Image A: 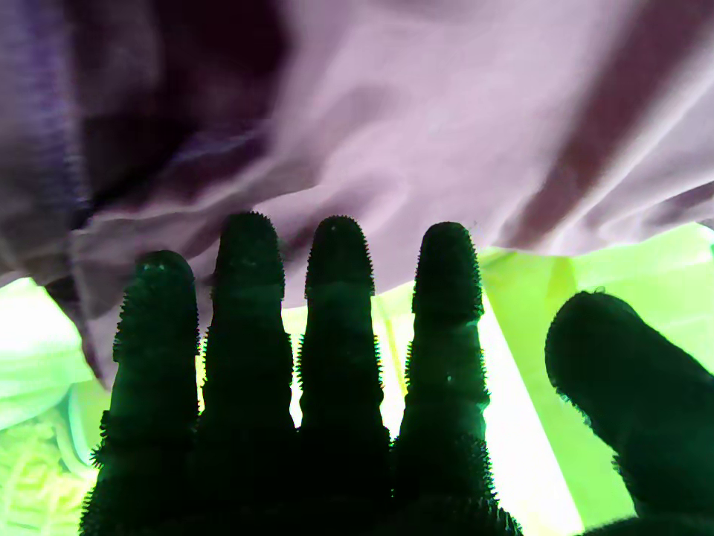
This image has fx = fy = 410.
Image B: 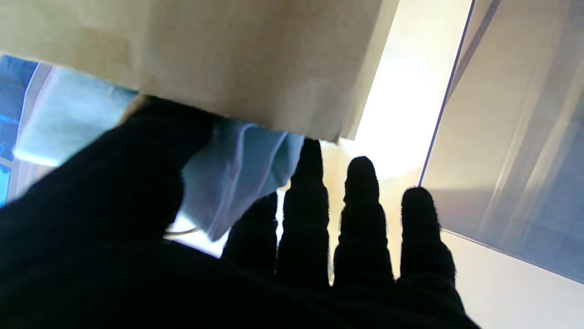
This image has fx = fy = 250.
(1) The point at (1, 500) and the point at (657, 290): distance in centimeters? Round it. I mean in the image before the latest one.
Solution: The direct distance between the point at (1, 500) and the point at (657, 290) works out to 70 cm.
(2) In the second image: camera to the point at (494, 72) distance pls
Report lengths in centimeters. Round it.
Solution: The z-distance from the camera to the point at (494, 72) is 42 cm.
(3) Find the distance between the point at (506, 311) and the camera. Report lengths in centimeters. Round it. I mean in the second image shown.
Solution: The camera's distance to the point at (506, 311) comes out to 43 cm.
